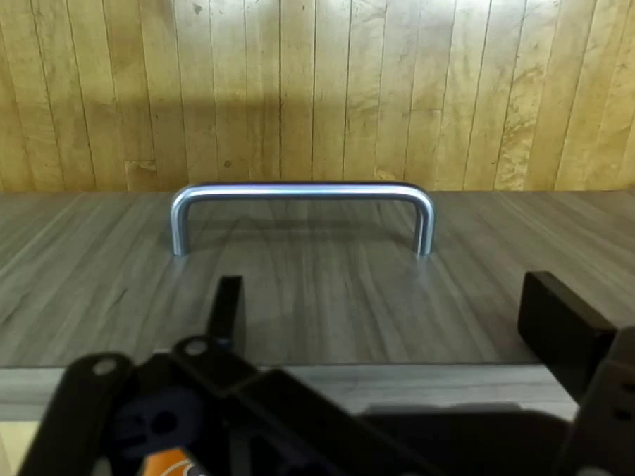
further back: the spot at (69, 396) or the spot at (235, 94): The spot at (235, 94)
further back: the spot at (509, 140) or the spot at (79, 18): The spot at (509, 140)
the spot at (339, 60) camera distance: 88.7 cm
the spot at (603, 78) distance from viewpoint: 93.7 cm
camera depth of the spot at (214, 165): 94.3 cm
est. distance the spot at (509, 140) to the spot at (235, 94): 50.6 cm
